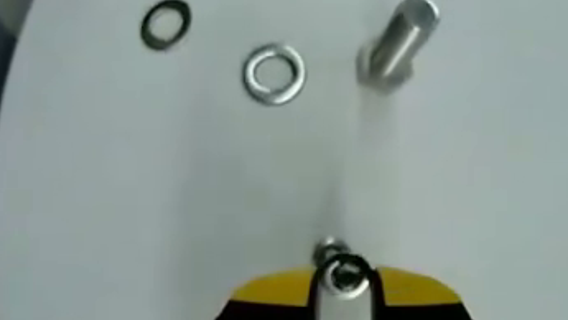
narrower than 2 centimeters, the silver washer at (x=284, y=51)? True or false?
false

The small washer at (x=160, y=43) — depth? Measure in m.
Somewhere near 0.187 meters.

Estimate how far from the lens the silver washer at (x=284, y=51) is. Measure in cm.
That's 19.4 centimeters.

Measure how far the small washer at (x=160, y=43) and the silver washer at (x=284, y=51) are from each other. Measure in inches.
Roughly 3.0 inches.

